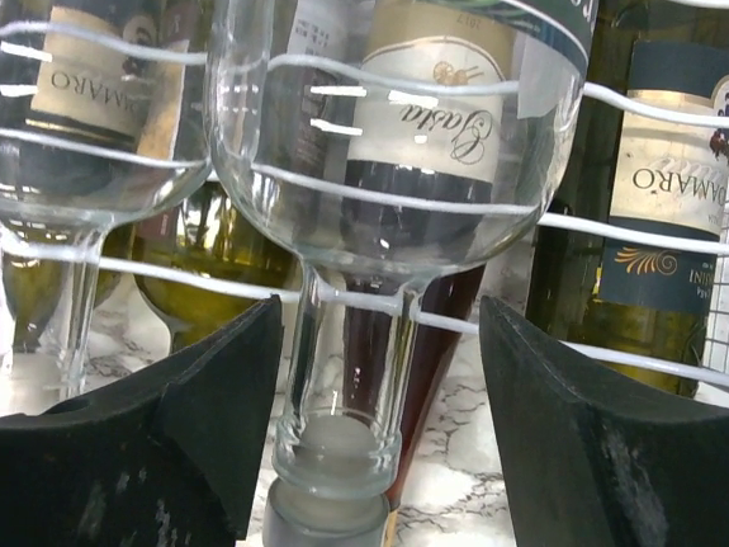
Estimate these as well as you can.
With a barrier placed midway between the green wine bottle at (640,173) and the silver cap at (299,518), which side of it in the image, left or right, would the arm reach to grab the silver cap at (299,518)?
left

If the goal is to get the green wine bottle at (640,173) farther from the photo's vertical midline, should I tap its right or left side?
left

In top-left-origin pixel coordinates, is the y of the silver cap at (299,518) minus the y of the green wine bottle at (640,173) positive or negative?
positive

